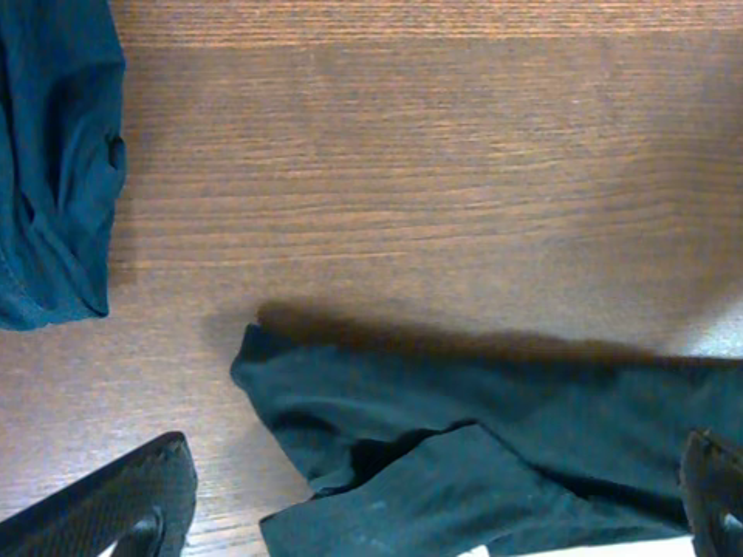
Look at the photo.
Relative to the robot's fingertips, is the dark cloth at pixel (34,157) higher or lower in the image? In the image, the dark cloth at pixel (34,157) appears higher than the robot's fingertips.
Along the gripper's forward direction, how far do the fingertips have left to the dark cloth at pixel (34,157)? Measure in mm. 133mm from the fingertips.
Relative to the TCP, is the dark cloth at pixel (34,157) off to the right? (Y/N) N
